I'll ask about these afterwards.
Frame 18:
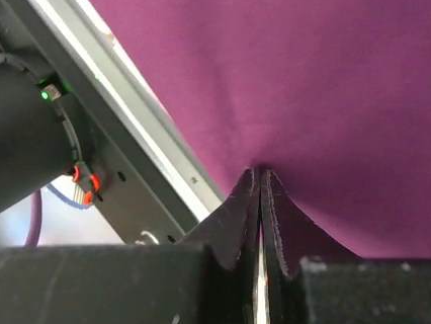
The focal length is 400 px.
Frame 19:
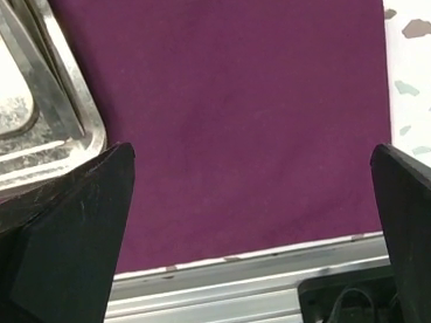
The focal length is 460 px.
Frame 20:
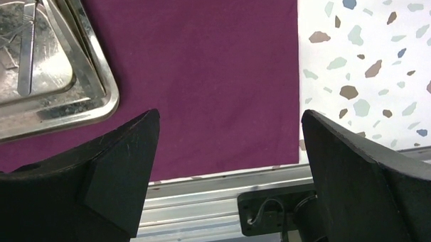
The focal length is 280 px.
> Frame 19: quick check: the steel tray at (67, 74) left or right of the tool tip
left
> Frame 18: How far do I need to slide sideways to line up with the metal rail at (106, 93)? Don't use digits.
left seventy-one millimetres
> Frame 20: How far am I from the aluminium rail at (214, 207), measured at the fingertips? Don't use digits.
two hundred fifty-one millimetres
